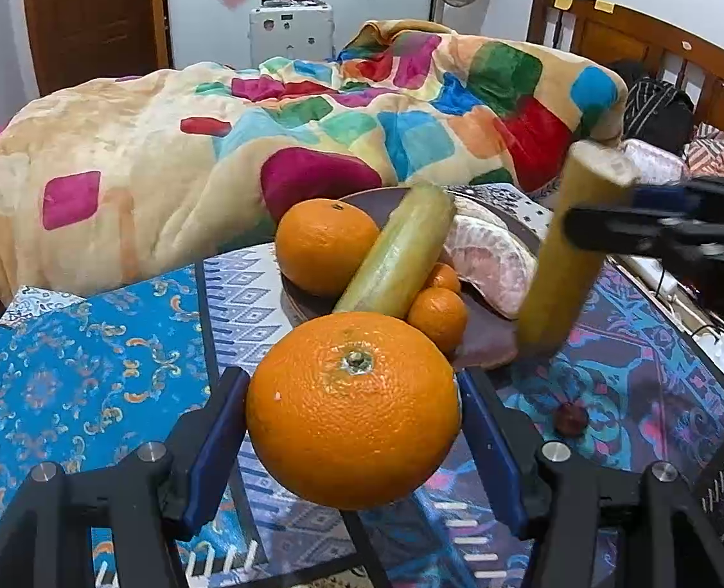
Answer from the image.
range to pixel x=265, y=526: 6.2 inches
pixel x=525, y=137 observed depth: 23.6 inches
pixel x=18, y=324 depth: 10.2 inches
